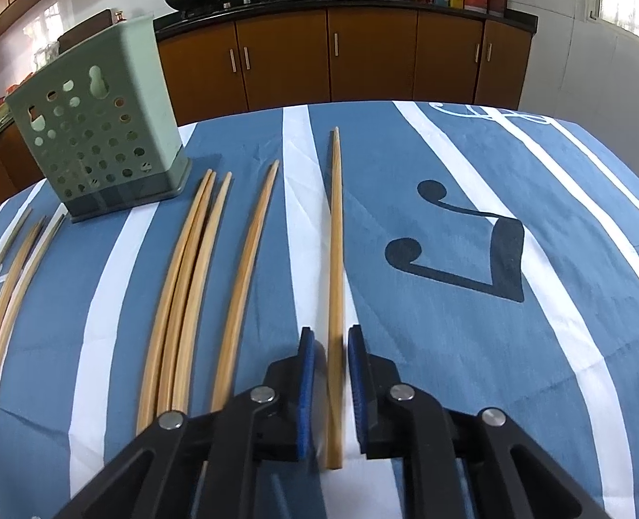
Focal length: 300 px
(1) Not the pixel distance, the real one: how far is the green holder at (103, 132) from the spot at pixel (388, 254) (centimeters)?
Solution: 20.9 cm
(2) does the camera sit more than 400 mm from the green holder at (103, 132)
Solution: no
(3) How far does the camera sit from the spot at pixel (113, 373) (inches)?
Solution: 4.7 in
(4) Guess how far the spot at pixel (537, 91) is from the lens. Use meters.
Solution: 1.134 m
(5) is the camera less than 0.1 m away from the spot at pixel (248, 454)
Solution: yes
